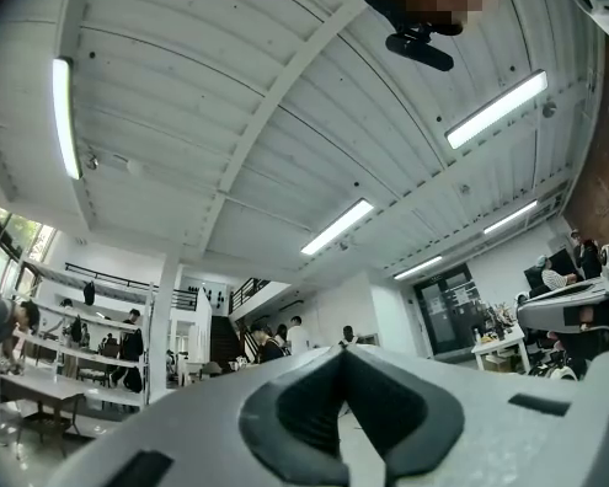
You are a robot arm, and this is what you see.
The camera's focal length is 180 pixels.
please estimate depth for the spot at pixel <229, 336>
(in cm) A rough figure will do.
about 480 cm
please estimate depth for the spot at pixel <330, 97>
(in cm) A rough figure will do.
about 138 cm
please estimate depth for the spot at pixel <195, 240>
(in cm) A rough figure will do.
about 280 cm
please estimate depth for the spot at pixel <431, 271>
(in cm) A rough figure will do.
about 456 cm
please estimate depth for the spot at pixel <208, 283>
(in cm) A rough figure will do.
about 500 cm
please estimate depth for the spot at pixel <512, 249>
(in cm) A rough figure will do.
about 305 cm
